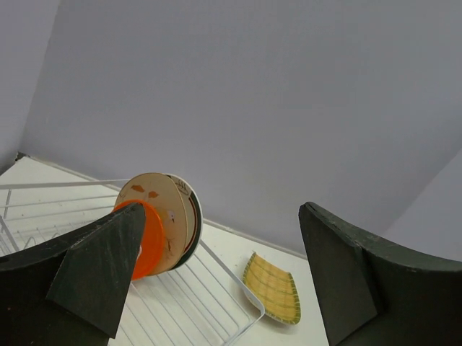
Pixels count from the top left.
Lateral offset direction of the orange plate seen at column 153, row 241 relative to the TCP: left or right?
left
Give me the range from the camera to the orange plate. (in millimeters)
511
